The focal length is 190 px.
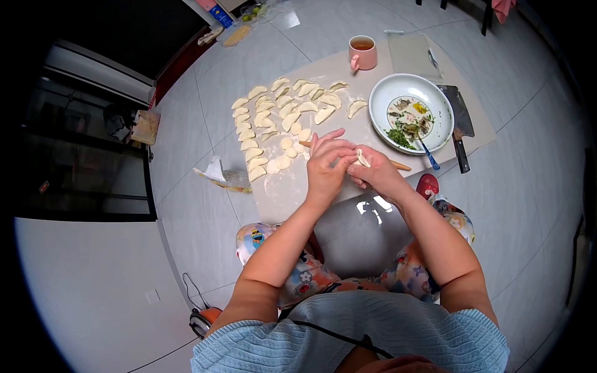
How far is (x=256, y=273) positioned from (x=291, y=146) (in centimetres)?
36.9

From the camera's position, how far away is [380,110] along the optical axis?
0.472 m

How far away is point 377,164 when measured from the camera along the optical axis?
0.312m

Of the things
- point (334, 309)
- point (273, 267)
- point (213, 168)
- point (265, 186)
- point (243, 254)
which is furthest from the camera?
point (213, 168)

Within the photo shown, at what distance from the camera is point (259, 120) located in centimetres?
59.2

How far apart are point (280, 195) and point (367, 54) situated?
1.701 ft

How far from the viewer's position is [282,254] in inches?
13.24

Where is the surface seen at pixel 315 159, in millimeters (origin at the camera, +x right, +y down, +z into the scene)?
(16, -55, 319)

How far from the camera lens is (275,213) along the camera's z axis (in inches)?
22.52

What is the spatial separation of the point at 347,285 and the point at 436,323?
0.279 m

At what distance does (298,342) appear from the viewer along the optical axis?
20.2 cm

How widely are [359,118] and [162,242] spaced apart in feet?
5.163

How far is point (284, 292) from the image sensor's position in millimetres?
424

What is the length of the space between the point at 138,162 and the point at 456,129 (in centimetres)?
227.6

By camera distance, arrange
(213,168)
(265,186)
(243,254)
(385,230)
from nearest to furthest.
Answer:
(243,254) < (265,186) < (213,168) < (385,230)

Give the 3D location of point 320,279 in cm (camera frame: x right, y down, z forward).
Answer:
(3.8, 23.8, 48.4)

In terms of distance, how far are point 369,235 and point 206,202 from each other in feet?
3.098

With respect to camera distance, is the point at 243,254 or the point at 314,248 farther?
the point at 314,248

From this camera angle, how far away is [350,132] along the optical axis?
1.711ft

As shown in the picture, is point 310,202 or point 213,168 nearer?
point 310,202

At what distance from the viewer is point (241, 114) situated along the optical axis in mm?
619

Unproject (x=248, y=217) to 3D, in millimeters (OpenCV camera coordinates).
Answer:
(-313, 135, 1005)

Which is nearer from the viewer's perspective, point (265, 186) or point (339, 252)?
point (265, 186)
